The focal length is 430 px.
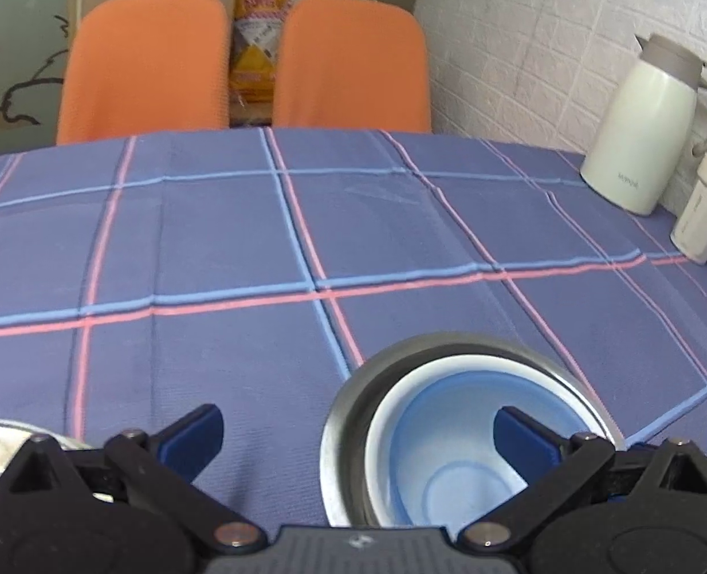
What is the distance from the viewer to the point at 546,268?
0.34 metres

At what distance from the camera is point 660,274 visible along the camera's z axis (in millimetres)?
378

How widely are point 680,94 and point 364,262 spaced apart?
1.592 ft

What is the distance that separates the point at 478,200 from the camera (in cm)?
40.5

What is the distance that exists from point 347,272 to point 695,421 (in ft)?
0.92

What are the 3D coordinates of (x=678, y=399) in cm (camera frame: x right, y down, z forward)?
(24.1, 8.1, 24.3)

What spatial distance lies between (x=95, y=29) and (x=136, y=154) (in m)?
0.53

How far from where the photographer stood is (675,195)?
51.7cm

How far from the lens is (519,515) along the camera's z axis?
6.3cm

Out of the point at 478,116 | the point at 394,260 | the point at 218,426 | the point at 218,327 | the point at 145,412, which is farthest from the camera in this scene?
the point at 478,116

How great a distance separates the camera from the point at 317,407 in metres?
0.20

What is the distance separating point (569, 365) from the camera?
25.2cm

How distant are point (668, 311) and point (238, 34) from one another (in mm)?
1151

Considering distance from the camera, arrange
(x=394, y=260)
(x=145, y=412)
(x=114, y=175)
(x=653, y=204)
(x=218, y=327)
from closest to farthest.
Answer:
(x=145, y=412)
(x=218, y=327)
(x=394, y=260)
(x=114, y=175)
(x=653, y=204)

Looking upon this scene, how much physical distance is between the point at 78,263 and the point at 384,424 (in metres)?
0.23

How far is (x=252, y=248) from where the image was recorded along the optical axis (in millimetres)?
288

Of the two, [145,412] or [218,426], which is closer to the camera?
[218,426]

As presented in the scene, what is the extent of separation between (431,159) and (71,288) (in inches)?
14.96

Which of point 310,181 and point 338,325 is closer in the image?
point 338,325

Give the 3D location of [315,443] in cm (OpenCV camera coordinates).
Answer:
(-1.8, 7.1, 18.7)

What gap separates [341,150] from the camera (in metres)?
0.44

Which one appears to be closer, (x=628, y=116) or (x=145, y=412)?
(x=145, y=412)

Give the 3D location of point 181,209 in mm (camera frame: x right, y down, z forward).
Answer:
(-132, -60, 310)
